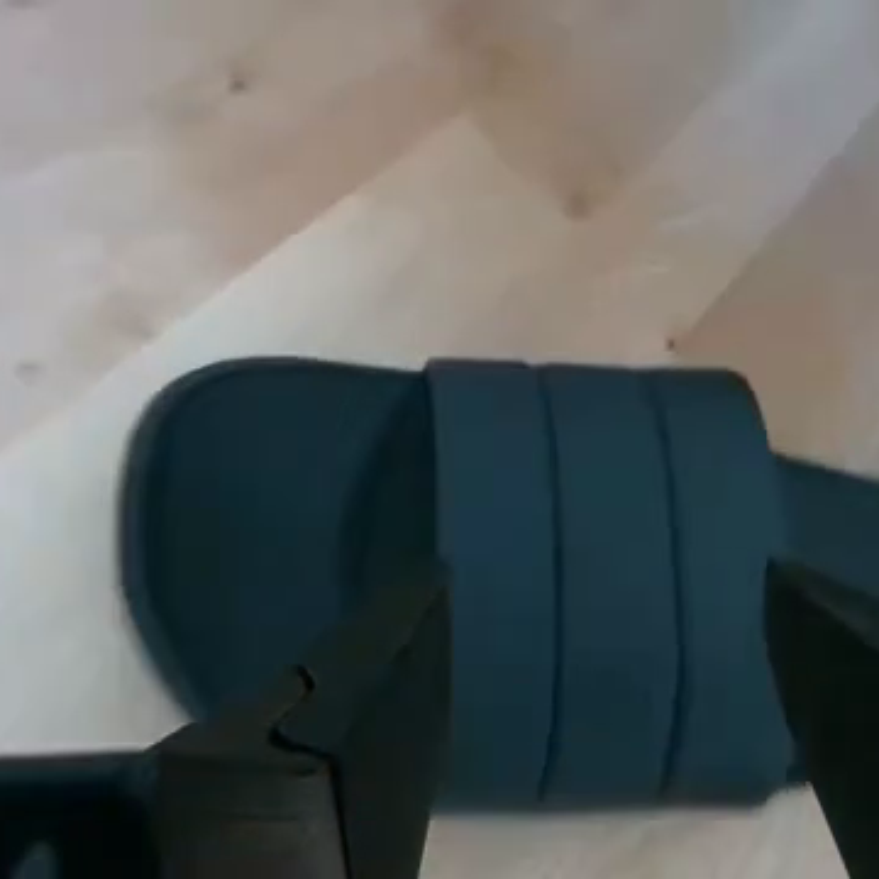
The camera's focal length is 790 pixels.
[request] In the approach direction, what's the distance between the fingertips and the strap at pixel column 487, row 394?
A: 4.6 cm
B: 2.6 cm
C: 14.2 cm
D: 8.1 cm
[reply] A
[request] What would it take, sideways and vertically, for the arm to point at the strap at pixel column 487, row 394? Use centimeters.
[reply] Left: 2.0 cm, then up: 1.4 cm.
